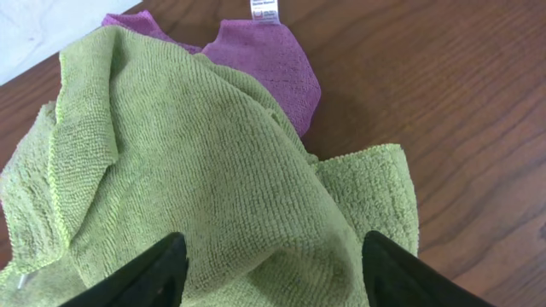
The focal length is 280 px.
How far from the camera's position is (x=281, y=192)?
0.107 meters

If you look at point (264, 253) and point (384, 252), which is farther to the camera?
point (264, 253)

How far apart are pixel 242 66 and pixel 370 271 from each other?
0.164 m

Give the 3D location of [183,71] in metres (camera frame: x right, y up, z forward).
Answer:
(-0.044, 0.041, 0.140)

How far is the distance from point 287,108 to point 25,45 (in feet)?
0.798

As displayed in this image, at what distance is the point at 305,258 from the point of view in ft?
0.331

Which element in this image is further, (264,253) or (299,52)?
(299,52)

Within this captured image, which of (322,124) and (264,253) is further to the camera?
(322,124)

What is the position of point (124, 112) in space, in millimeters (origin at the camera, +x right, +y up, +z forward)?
(-76, 21, 144)

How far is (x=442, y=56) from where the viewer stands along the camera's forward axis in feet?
0.703

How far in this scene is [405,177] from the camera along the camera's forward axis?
0.466 ft

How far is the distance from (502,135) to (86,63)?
0.275 m

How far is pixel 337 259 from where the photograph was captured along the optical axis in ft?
0.329

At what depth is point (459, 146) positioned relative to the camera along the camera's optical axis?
0.198m

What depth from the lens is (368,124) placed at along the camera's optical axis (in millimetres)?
208

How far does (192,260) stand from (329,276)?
55mm

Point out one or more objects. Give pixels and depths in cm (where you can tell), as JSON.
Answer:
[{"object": "rumpled green cloth", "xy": [188, 153], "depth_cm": 12.6}, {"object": "purple cloth", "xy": [275, 66], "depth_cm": 20.5}, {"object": "white tag", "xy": [264, 10]}]

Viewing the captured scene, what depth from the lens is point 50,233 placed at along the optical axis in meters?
0.150
